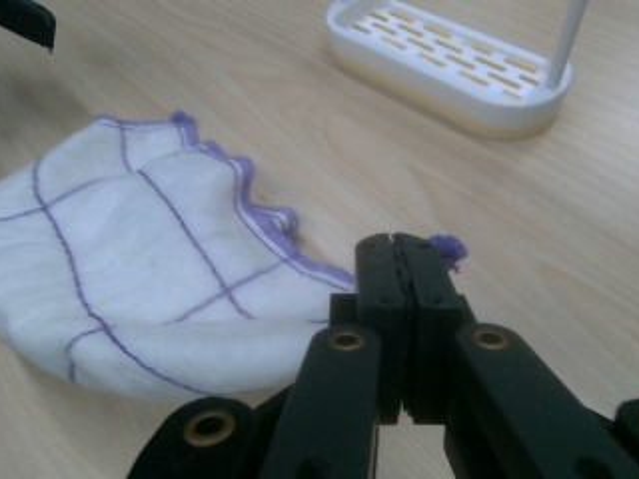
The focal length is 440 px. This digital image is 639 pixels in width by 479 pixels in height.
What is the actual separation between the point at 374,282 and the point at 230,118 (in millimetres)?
233

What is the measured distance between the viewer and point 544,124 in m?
0.237

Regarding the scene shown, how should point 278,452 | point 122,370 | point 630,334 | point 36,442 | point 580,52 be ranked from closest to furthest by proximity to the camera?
1. point 278,452
2. point 122,370
3. point 630,334
4. point 36,442
5. point 580,52

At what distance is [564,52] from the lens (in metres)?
0.208

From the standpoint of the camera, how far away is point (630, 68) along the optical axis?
260mm

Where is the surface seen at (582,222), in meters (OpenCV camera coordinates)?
(0.132, -0.009, 0.208)

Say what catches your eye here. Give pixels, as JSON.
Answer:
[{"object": "cloth", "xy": [138, 290]}]

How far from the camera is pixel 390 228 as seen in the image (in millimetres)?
224

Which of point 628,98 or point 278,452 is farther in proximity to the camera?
point 628,98

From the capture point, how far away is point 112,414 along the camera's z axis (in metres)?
0.196

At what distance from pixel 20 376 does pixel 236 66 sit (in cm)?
23.2

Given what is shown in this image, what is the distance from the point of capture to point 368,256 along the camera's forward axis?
3.78 inches

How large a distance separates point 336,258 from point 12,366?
0.537ft

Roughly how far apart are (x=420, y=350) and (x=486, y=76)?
0.763ft

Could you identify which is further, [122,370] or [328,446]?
[122,370]

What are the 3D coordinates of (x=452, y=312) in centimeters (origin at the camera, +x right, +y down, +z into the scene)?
(2.4, 1.3, 7.5)

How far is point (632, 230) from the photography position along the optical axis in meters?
0.201

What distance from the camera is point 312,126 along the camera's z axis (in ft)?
0.900
